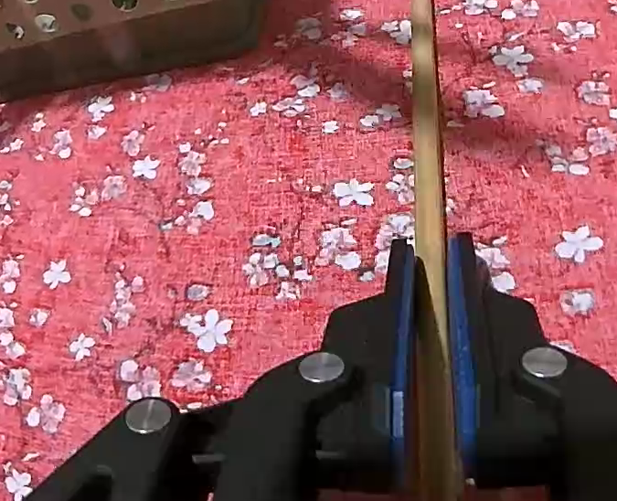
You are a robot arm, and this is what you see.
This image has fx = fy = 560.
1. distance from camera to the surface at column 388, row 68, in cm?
roughly 17 centimetres
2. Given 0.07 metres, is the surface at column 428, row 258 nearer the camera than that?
no
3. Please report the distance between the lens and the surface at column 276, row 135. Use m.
roughly 0.17 metres
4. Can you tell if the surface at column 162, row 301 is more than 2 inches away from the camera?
yes
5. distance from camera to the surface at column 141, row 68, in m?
roughly 0.20 metres
